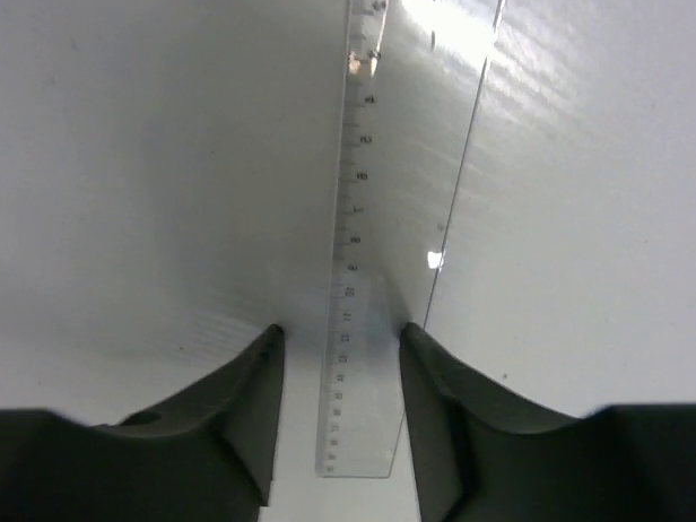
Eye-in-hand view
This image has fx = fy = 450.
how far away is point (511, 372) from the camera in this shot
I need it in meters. I'd say 0.164 meters.
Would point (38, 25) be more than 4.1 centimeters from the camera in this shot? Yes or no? Yes
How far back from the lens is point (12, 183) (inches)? Looks like 4.5 inches.
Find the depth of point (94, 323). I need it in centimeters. About 14.4 centimeters from the camera.
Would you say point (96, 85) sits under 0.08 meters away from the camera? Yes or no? No
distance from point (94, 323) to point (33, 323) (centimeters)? That's roughly 2.0 centimeters.
